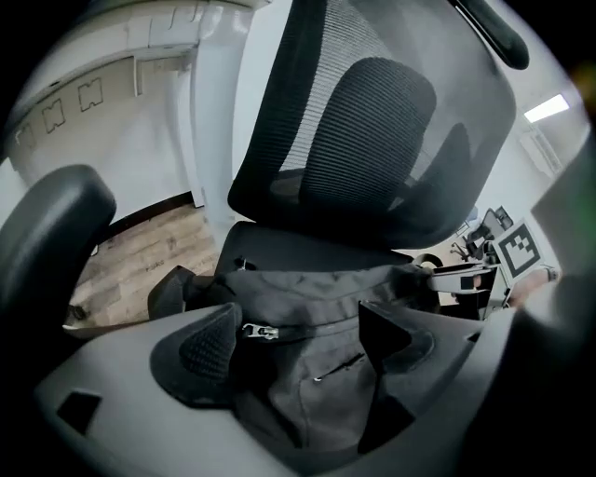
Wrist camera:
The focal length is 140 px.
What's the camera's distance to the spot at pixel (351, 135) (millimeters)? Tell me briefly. Depth: 135 mm.
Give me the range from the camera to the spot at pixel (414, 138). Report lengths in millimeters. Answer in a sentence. It's about 128 mm away.
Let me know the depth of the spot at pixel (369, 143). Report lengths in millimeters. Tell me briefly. 140 mm from the camera.
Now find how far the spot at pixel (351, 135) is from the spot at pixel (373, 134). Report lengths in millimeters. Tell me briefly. 28 mm or so.
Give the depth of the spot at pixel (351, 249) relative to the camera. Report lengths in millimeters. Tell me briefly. 293 mm, roughly.
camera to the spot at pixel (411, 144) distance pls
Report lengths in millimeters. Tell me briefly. 135 mm or so.
